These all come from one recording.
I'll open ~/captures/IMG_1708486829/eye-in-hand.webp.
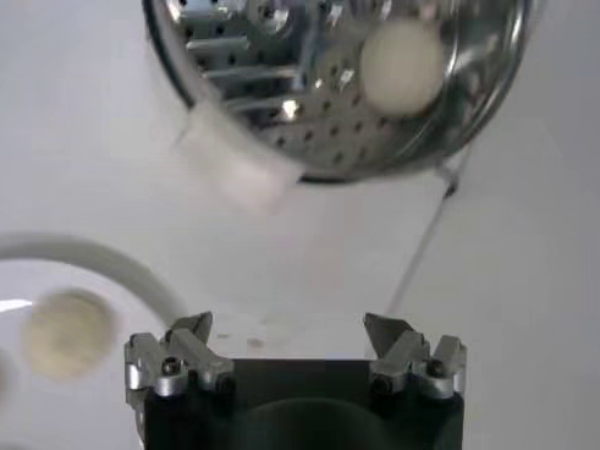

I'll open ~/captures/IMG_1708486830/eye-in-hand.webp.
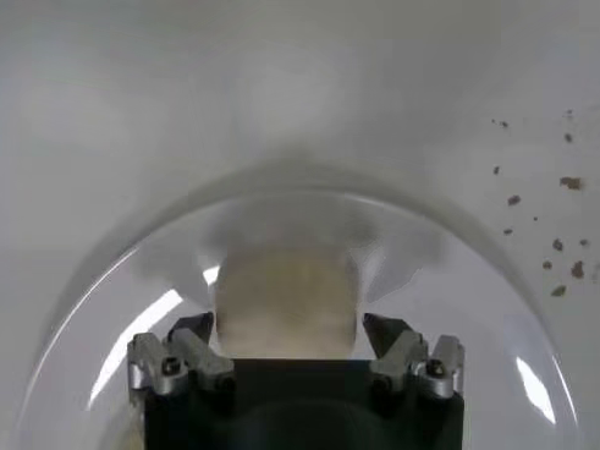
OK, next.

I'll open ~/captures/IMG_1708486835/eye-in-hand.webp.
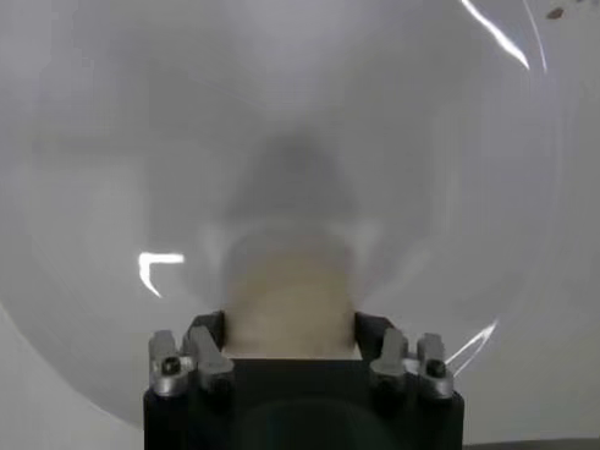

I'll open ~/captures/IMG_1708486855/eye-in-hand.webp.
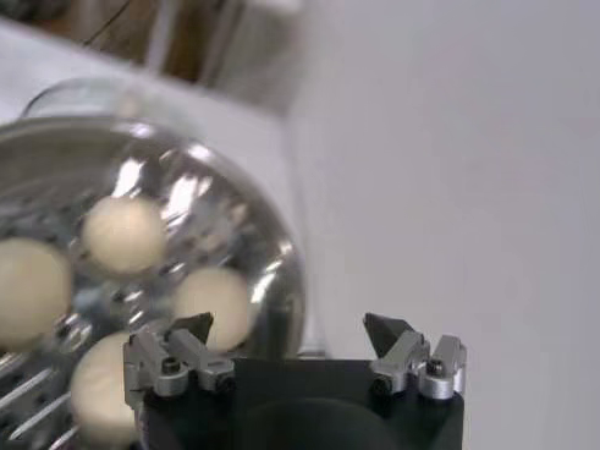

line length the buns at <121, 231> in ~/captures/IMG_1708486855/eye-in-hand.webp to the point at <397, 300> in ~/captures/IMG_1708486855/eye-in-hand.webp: 0.319 m
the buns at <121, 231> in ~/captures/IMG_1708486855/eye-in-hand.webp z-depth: 0.336 m
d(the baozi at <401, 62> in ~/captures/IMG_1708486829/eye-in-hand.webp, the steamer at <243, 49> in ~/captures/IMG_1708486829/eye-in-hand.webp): 0.126 m
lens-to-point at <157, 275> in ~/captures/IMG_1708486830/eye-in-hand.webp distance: 0.222 m
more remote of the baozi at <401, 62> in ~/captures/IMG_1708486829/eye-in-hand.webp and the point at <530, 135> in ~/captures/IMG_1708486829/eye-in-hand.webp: the point at <530, 135> in ~/captures/IMG_1708486829/eye-in-hand.webp
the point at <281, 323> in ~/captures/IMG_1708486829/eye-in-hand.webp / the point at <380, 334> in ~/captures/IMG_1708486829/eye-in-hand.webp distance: 0.310 m
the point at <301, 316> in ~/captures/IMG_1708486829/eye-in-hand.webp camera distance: 0.504 m
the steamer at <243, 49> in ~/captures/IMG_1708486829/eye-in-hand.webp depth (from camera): 0.315 m
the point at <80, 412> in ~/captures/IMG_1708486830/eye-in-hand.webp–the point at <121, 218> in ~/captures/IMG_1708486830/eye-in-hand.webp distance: 0.114 m
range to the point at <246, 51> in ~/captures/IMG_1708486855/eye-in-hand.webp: 1.316 m
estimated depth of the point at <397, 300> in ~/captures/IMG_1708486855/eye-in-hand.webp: 0.484 m
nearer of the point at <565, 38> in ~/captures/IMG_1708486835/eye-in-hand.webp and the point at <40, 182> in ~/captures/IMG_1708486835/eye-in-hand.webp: the point at <40, 182> in ~/captures/IMG_1708486835/eye-in-hand.webp
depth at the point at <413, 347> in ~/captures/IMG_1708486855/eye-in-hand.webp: 0.174 m
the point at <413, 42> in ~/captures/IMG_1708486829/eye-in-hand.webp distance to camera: 0.324 m
